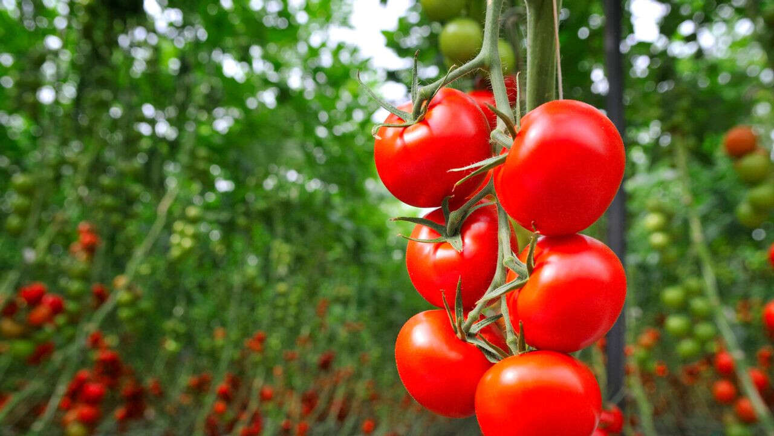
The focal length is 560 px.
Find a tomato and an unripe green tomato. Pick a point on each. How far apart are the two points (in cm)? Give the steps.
Tomato: pixel (561, 168), depth ~ 30.2 cm
Unripe green tomato: pixel (461, 40), depth ~ 56.9 cm
Offset across the image ~ 15.5 cm
Depth offset = 56.9 - 30.2 = 26.7 cm
Distance = sqrt(offset across the image**2 + depth offset**2) = sqrt(15.5**2 + 26.7**2) = 30.9 cm
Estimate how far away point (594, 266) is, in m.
0.313
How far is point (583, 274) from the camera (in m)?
0.307
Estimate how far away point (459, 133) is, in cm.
34.9
